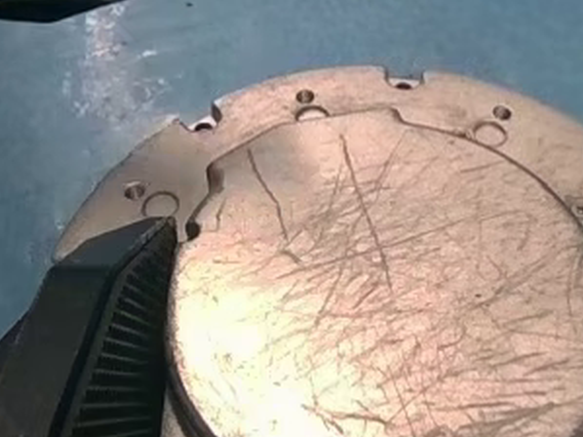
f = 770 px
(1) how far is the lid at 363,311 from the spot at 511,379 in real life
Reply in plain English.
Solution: The distance of the spot at 511,379 from the lid at 363,311 is about 0.7 inches.
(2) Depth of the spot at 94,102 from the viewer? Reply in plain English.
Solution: The estimated depth of the spot at 94,102 from the camera is 7.0 inches.
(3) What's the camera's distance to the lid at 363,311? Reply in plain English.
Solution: In camera coordinates, the lid at 363,311 has a depth of 3.6 inches.
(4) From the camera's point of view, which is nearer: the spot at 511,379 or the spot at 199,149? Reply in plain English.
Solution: Of the spot at 199,149 and the spot at 511,379, the one nearer the lens is the spot at 511,379.
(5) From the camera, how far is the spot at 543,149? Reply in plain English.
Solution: From the lens, the spot at 543,149 is about 4.6 inches away.
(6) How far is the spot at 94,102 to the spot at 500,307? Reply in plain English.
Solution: The 3D distance between the spot at 94,102 and the spot at 500,307 comes to 4.6 inches.
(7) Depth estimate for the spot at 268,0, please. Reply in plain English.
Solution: The spot at 268,0 sits 7.9 inches from the camera.
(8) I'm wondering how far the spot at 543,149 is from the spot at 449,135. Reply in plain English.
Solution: The spot at 449,135 and the spot at 543,149 are 0.7 inches apart.
